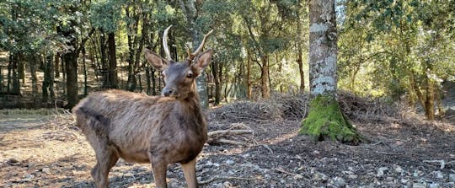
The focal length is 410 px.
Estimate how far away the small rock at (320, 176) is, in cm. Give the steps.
Edges: (312, 176), (328, 177)
True size ≈ 18.1 cm
Size in pixels = √((328 - 312)² + (177 - 176)²) = 16 px
Depth = focal length · true size / size in pixels = 410 · 18.1 / 16 = 463.8 cm
